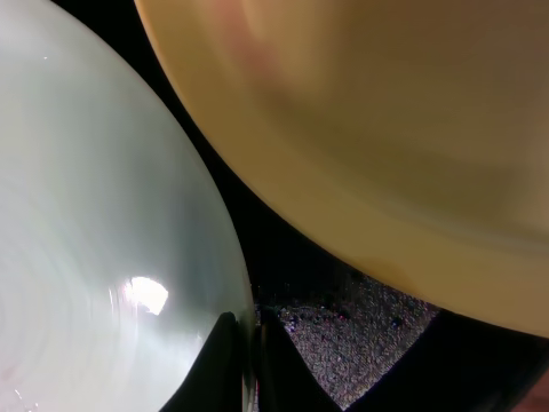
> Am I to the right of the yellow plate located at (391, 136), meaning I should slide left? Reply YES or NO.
NO
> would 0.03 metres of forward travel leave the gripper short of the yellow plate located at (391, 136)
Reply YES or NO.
NO
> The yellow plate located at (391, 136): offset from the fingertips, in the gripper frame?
0.036 metres right, 0.049 metres up and 0.014 metres forward
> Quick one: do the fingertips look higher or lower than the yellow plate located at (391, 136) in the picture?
lower
